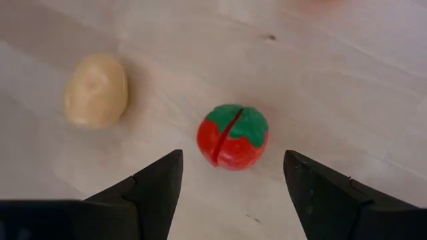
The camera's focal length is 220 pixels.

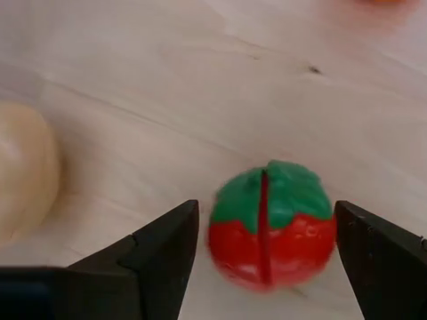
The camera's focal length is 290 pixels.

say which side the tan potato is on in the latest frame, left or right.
Left

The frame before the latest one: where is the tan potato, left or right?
Left

